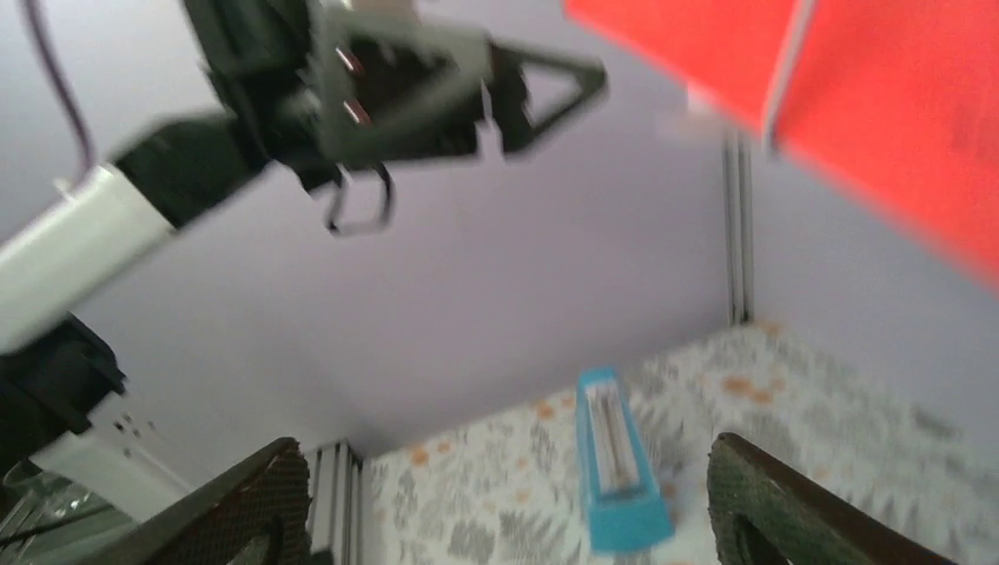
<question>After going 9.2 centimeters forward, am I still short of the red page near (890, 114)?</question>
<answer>nope</answer>
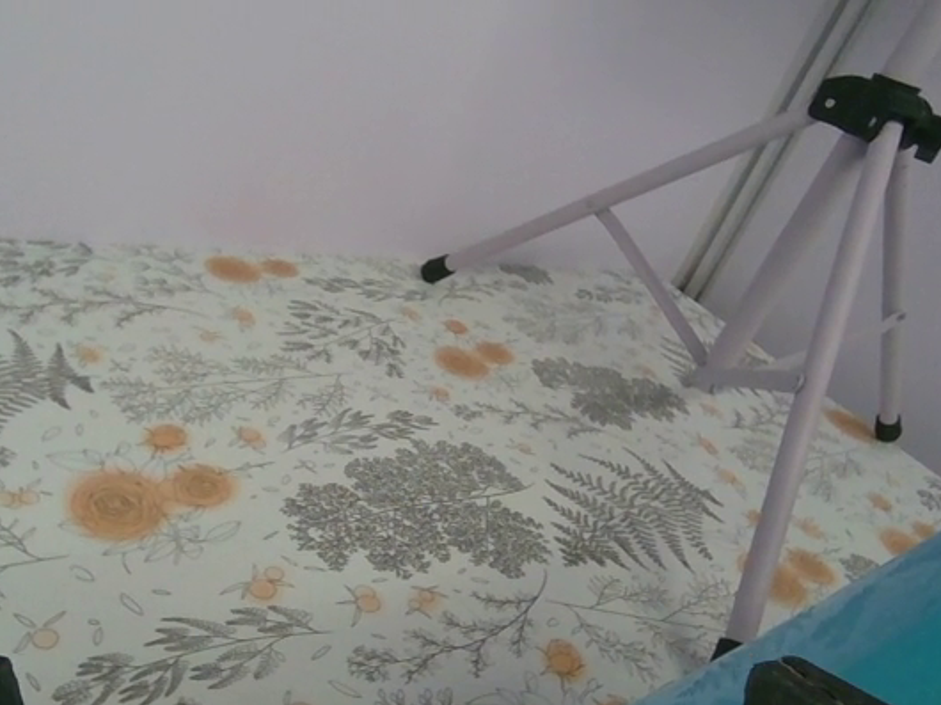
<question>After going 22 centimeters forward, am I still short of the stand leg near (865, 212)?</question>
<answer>yep</answer>
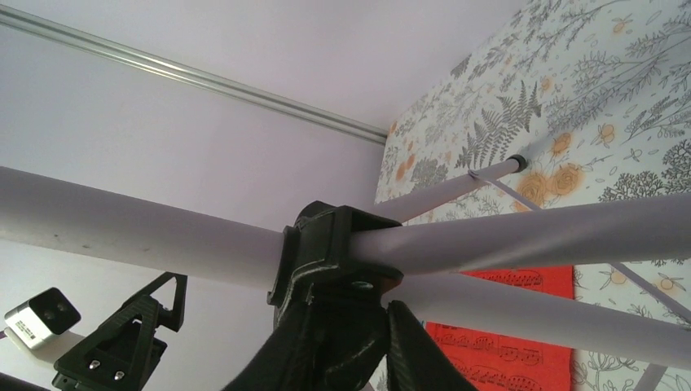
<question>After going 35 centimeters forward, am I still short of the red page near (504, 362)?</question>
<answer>nope</answer>
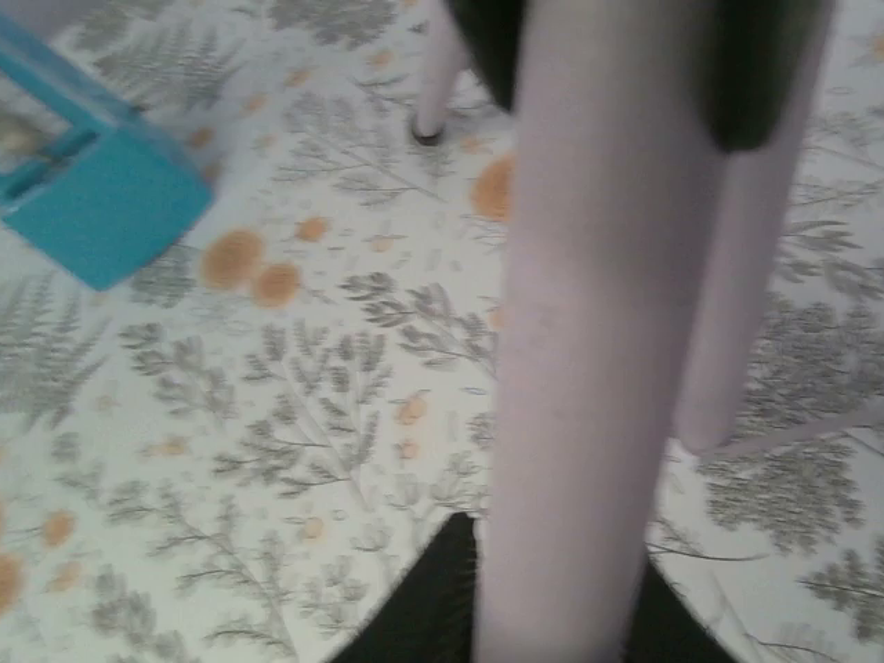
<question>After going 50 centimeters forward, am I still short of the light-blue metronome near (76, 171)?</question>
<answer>nope</answer>
